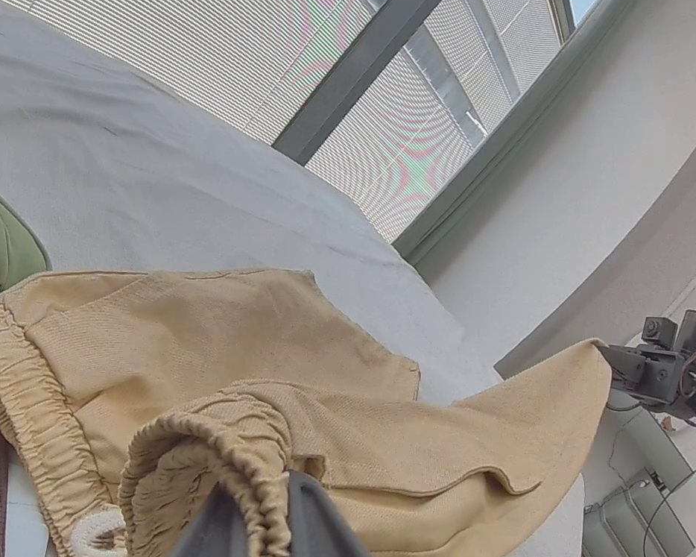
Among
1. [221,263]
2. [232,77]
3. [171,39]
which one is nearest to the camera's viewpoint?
[221,263]

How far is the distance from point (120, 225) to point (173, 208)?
11.3 cm

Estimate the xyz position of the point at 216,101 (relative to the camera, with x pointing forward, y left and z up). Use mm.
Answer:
(1234, 445, 635)

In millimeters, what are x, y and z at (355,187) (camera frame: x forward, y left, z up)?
(1836, -44, 433)

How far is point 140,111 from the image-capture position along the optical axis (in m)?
0.610

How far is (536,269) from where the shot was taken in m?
2.047

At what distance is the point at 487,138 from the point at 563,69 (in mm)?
595

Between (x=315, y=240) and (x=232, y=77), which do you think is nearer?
(x=315, y=240)

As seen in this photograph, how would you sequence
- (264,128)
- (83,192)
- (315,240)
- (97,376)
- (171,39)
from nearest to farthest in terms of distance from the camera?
(97,376), (83,192), (315,240), (171,39), (264,128)

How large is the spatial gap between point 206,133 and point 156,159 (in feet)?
1.258

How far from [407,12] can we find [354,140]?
56.7 centimetres

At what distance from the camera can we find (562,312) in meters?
2.137

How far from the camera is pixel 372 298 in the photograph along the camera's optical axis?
759 mm

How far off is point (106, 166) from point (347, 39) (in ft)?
4.355

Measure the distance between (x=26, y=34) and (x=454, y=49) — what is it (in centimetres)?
165.2

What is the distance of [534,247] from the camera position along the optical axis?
2060 millimetres

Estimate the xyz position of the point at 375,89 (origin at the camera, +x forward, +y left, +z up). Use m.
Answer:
(1.512, -0.134, 0.774)

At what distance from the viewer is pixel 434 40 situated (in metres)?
1.503

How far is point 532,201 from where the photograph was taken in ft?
6.825

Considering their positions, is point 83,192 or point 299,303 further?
point 299,303

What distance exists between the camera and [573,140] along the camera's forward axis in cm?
198.2

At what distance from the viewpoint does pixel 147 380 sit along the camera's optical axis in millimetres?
181

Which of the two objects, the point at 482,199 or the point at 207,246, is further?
the point at 482,199
